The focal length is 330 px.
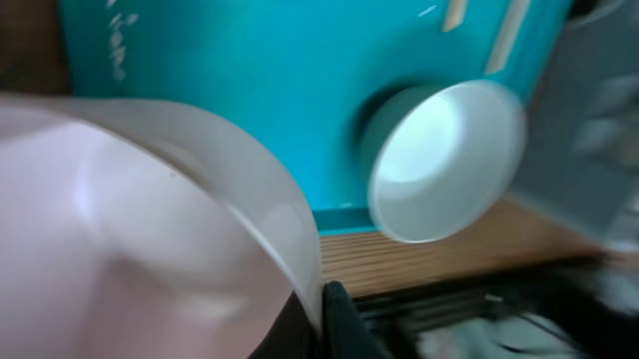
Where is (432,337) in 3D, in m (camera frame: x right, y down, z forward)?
(0.130, 0.182, 0.374)

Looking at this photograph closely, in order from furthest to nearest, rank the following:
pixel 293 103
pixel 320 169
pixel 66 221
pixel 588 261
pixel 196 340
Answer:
pixel 588 261
pixel 320 169
pixel 293 103
pixel 196 340
pixel 66 221

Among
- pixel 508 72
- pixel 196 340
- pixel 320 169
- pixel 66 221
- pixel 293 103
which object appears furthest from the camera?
pixel 508 72

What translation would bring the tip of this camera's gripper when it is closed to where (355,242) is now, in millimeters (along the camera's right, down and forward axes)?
(32, 21, 194)

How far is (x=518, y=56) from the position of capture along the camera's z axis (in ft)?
0.83

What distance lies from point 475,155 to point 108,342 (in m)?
0.26

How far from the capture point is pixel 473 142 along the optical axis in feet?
0.83

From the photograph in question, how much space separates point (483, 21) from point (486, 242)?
239 millimetres

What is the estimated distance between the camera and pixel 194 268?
13.4cm

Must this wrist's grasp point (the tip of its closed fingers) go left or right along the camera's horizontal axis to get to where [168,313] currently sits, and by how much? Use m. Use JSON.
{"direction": "left", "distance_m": 0.062}

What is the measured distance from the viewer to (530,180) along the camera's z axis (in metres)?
0.30

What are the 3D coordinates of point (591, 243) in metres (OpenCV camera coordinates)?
(0.386, 0.090, 0.457)

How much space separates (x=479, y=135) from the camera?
24.7 centimetres

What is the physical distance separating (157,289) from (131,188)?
43 millimetres

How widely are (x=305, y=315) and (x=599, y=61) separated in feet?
0.97

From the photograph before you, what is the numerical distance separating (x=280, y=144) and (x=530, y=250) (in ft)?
1.21

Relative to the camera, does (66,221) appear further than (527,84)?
No

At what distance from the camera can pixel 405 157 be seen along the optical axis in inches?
10.14

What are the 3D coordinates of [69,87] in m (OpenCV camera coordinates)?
(-0.126, -0.047, 0.160)

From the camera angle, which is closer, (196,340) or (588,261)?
(196,340)

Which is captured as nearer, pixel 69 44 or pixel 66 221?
pixel 66 221

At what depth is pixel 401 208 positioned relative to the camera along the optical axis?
263 mm

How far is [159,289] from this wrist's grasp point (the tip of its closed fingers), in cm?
7.7

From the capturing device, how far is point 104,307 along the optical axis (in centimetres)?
12.1

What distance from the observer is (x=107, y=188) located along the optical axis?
12.1 cm

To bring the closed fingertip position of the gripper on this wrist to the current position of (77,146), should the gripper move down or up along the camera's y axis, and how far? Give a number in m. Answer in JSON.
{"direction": "up", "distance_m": 0.045}

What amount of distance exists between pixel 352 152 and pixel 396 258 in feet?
0.45
